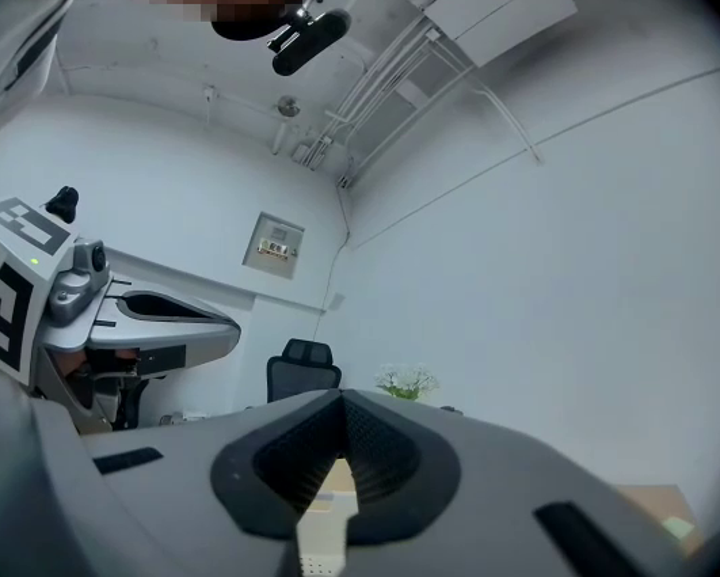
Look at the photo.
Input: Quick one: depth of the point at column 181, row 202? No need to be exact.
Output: 1.3 meters.
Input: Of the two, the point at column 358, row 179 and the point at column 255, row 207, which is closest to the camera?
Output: The point at column 255, row 207.
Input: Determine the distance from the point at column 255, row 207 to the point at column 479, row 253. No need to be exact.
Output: 1.8 meters.
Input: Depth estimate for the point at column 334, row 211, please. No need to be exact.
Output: 2.2 meters.
